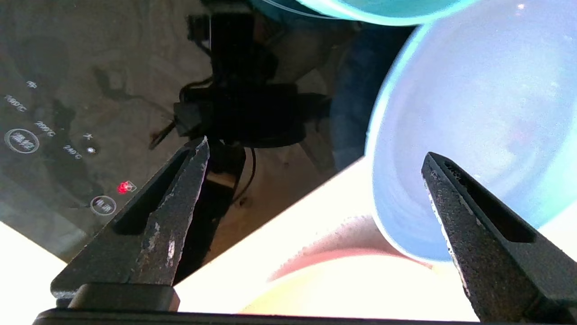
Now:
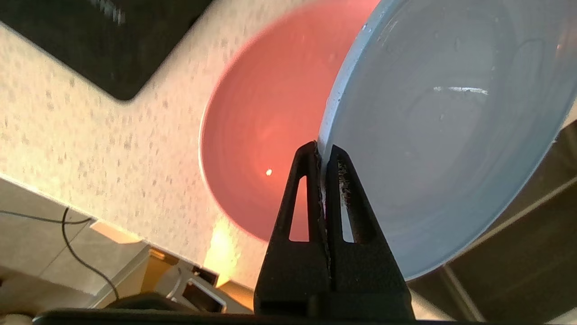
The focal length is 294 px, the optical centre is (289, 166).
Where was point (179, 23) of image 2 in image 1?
[217, 247]
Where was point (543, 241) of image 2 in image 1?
out of view
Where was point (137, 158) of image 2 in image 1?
out of view
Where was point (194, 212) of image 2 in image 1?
out of view
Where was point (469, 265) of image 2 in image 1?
out of view
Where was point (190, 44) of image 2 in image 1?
[222, 258]
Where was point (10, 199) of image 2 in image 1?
out of view
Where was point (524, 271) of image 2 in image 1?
out of view
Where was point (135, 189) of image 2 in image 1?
out of view
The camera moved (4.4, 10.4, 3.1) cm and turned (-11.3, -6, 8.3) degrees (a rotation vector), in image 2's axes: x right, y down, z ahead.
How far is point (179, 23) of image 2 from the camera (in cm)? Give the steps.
Match in image 1: (217, 247)
Lens distortion: small
Without the rotation = (217, 247) rotated by (11.3, 6, -8.3) degrees = (259, 193)
Parallax in y = 193 - 23 = 170 px
Pixels from centre = 193 - 166 = 27 px
Depth = (focal length · move down - pixels from centre · move ahead) / parallax = (294 · 10.4 - 27 · 3.1) / 170 = (3057.6 - 83.7) / 170 = 2973.9 / 170 = 17.5 cm
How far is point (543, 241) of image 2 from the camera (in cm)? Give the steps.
Match in image 1: out of view, so can't triangulate
Depth ≈ 62.7 cm
